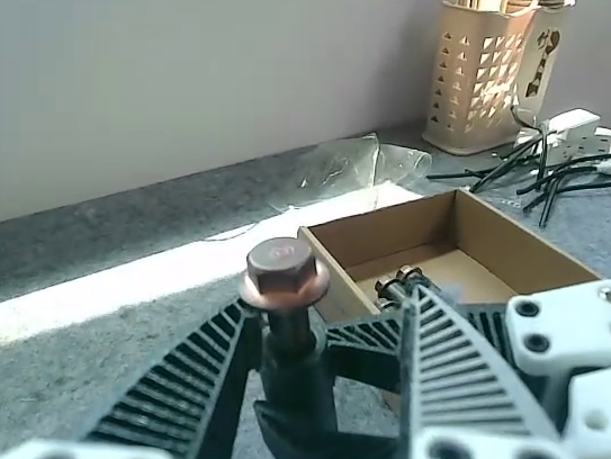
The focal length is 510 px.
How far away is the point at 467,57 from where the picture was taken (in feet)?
1.801

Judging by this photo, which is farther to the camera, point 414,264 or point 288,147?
point 288,147

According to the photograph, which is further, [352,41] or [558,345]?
[352,41]

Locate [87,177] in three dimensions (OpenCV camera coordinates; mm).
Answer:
(-205, -49, 471)

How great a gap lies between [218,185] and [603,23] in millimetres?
660

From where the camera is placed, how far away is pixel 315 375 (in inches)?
5.04

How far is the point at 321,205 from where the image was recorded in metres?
0.484

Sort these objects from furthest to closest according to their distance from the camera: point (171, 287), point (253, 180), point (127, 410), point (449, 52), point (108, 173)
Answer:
1. point (449, 52)
2. point (253, 180)
3. point (108, 173)
4. point (171, 287)
5. point (127, 410)

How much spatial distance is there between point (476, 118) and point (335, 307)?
13.84 inches

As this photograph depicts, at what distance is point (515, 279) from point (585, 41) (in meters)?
0.575

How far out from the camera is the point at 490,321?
5.27 inches

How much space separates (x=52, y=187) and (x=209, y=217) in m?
0.146

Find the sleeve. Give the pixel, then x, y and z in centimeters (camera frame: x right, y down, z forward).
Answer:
(297, 371), at (-0.2, 3.5, 12.7)

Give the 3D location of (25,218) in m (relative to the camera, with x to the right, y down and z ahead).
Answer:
(-0.252, -0.010, 0.450)

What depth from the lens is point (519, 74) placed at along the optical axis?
0.584m

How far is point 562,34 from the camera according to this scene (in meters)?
0.584

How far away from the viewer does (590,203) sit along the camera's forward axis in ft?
1.671

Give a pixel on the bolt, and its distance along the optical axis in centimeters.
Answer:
(285,270), 10.7 centimeters

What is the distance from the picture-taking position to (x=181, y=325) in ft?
1.124
